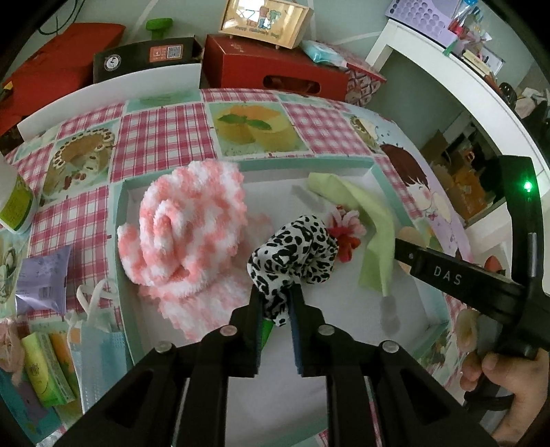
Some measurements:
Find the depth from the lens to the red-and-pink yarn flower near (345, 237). 18 cm
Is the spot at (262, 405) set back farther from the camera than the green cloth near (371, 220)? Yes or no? No
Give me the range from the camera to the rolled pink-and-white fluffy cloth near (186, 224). 11 cm
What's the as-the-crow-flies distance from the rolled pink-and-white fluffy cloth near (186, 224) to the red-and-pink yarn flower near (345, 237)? 14 cm
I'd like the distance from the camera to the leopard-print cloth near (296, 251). 12 cm
